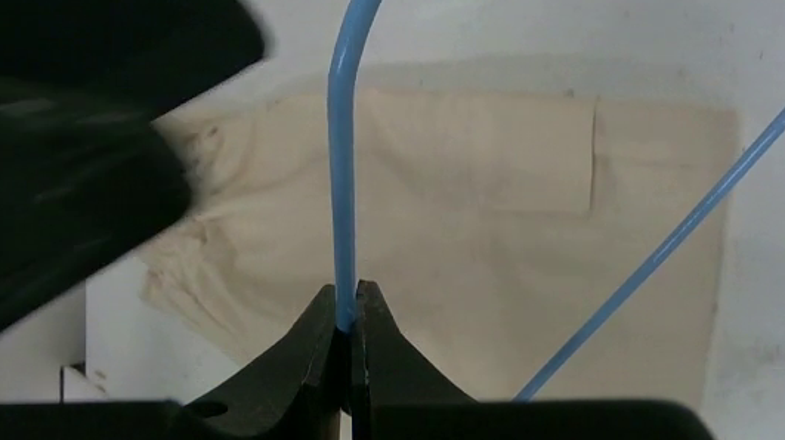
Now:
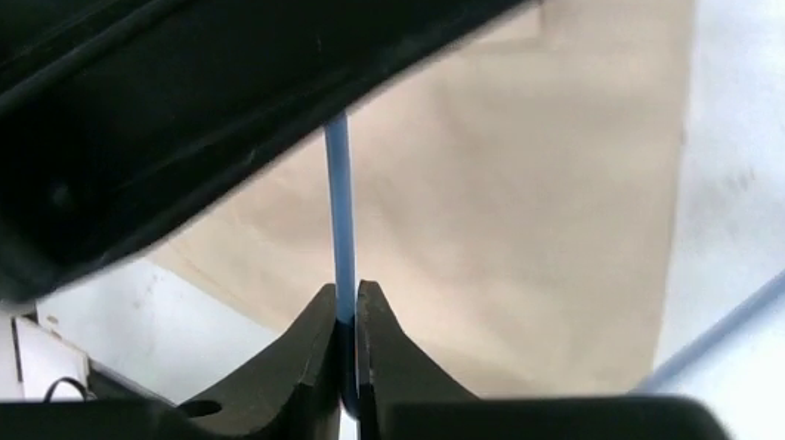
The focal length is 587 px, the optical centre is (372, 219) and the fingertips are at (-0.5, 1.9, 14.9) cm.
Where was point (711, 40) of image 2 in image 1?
[743, 230]
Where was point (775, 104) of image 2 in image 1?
out of view
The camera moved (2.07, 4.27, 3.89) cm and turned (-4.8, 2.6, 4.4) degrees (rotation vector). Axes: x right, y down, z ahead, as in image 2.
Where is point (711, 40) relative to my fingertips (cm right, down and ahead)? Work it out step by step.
Same point in image 1: (743, 230)
Lens distortion: small
Corrected for the turn = (743, 230) rotated by (4.8, -2.6, -4.4) degrees = (706, 154)
Disparity in y = 154 - 40 = 114 px
Pixels from centre = 154 - 219 = -65 px
Depth = (focal length × move down - pixels from centre × move ahead) / disparity = (587 × 4.27 - (-65) × 3.89) / 114 = (2506.49 - (-252.85)) / 114 = 2759.34 / 114 = 24.2 cm
Right of the camera ≈ 14.2 cm
Down from the camera ≈ -7.5 cm
Offset = (right, down, depth) - fingertips = (14.2, -7.5, 24.2) - (-0.5, 1.9, 14.9) = (14.7, -9.4, 9.3) cm
Between the fingers? no
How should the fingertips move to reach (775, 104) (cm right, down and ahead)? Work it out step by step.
Same point in image 1: out of view, so can't triangulate
Depth ≈ 23.3 cm
Right of the camera ≈ 16.2 cm
Down from the camera ≈ -4.7 cm
Offset = (right, down, depth) - fingertips = (16.2, -4.7, 23.3) - (-0.5, 1.9, 14.9) = (16.7, -6.6, 8.4) cm
Between the fingers? no
